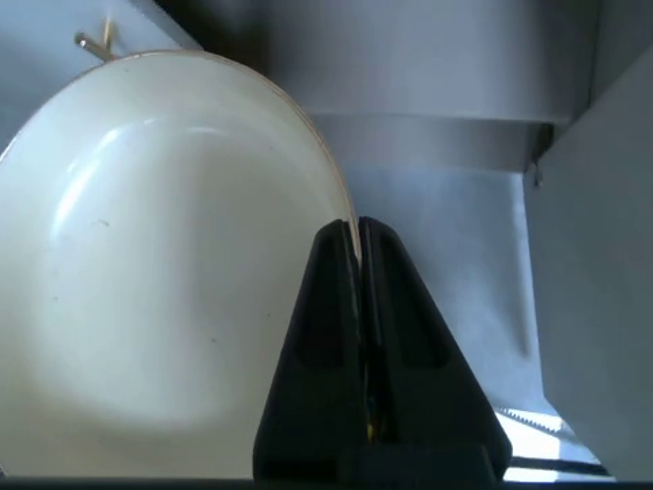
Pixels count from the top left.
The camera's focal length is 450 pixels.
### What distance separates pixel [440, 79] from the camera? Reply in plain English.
The z-distance from the camera to pixel [440, 79] is 572 mm.

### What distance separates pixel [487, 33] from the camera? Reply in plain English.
The z-distance from the camera to pixel [487, 33] is 556 mm.

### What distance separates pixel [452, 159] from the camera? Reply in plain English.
The z-distance from the camera to pixel [452, 159] is 831 mm.

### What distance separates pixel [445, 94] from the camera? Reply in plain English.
The z-distance from the camera to pixel [445, 94] is 569 mm.

